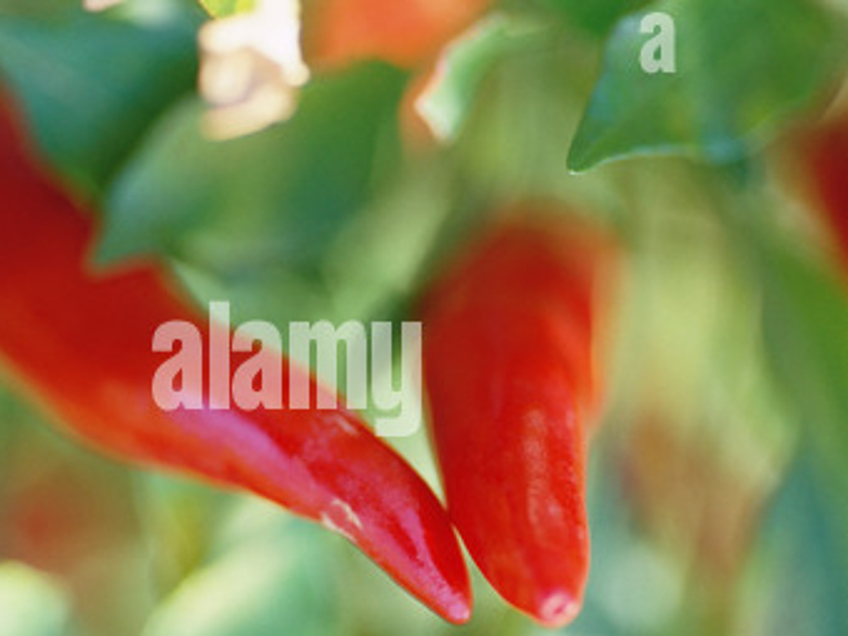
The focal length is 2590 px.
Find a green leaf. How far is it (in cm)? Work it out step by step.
Pixel: (258, 180)
Edges: (96, 250), (395, 125)
Size in the image = √((395 − 96)² + (250 − 125)²) = 324 px
Actual size ≈ 3.1 cm
Distance from the camera = focal length × actual size ÷ size in the image = 2590 × 3.1 ÷ 324 = 24.8 cm
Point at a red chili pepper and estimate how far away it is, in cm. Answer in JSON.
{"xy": [118, 365], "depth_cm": 25.4}
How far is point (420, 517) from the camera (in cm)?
22.1
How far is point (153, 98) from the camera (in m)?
0.249
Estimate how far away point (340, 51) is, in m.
0.254
